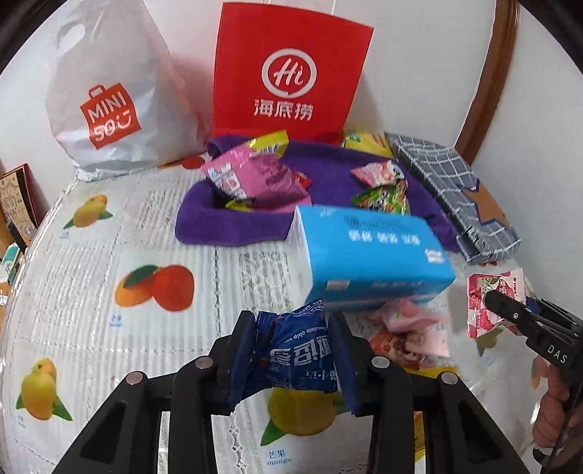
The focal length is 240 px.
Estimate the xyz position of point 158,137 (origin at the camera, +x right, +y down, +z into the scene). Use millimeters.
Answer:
(-198, -154, 296)

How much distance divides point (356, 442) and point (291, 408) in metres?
0.06

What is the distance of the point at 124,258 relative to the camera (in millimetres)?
204

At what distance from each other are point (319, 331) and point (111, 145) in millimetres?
376

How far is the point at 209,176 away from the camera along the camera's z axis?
0.827 ft

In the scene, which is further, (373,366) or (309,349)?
(309,349)

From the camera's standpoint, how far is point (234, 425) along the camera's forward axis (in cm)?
12.2

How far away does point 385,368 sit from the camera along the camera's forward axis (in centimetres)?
6.7

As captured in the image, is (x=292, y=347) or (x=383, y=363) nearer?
(x=383, y=363)

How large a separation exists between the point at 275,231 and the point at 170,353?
15.3cm

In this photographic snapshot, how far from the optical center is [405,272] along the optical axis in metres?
0.18

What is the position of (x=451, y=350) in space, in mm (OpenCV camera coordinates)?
(172, 117, 188)

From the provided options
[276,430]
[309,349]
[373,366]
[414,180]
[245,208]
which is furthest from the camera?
[414,180]

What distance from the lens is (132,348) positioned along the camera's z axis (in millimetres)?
146

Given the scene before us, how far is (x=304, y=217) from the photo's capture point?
20.4cm

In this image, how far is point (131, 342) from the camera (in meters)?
0.15

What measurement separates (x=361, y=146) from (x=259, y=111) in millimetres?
205

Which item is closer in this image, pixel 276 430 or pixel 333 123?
pixel 276 430

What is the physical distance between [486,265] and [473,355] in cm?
19.9

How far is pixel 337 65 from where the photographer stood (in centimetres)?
29.7

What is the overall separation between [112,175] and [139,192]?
0.300ft

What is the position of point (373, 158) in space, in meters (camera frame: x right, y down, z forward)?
(0.153, -0.149, 0.413)

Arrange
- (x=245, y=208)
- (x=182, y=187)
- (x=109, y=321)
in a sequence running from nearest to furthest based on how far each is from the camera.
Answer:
(x=109, y=321)
(x=245, y=208)
(x=182, y=187)
